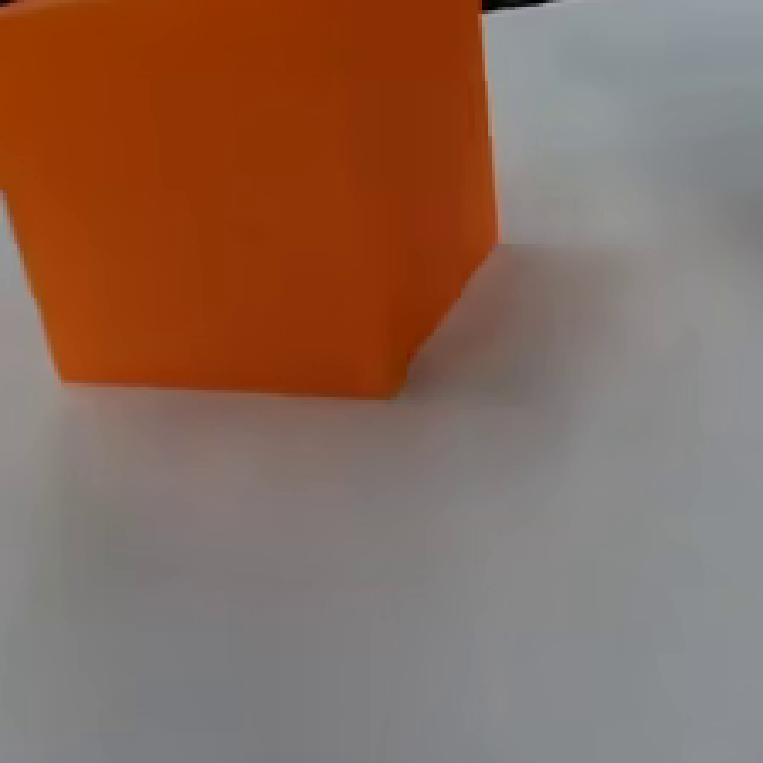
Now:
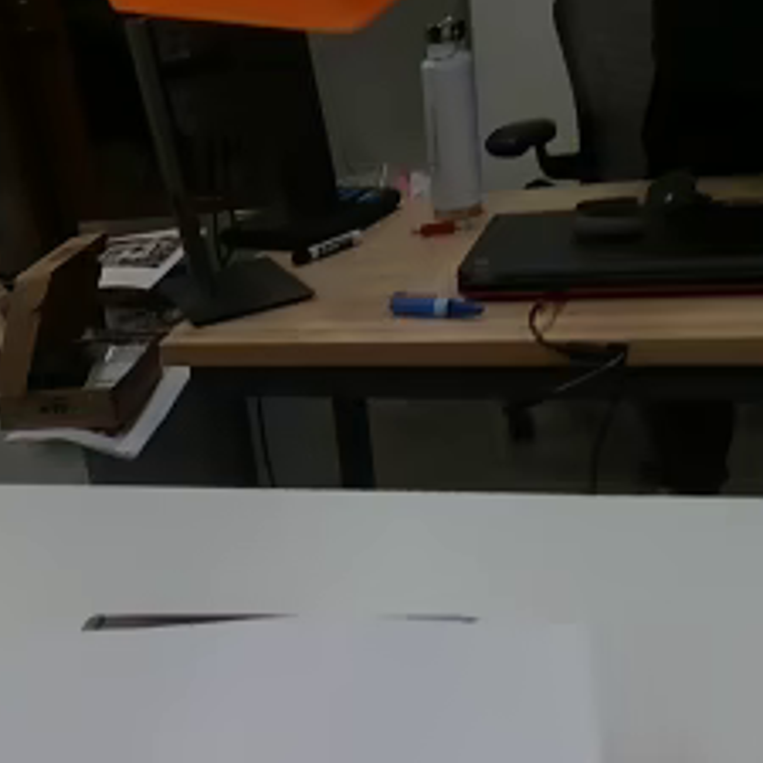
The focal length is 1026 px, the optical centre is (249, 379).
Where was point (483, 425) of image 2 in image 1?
hidden
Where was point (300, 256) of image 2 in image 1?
hidden
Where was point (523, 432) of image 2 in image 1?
hidden
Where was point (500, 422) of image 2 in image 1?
hidden
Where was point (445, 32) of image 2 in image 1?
out of view
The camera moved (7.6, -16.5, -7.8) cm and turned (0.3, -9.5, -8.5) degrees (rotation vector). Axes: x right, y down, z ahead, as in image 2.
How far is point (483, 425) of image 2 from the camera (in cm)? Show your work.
Match in image 1: hidden, so can't triangulate
Estimated depth ≈ 243.7 cm
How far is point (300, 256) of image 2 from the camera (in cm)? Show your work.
Match in image 1: hidden, so can't triangulate
Estimated depth ≈ 145.4 cm
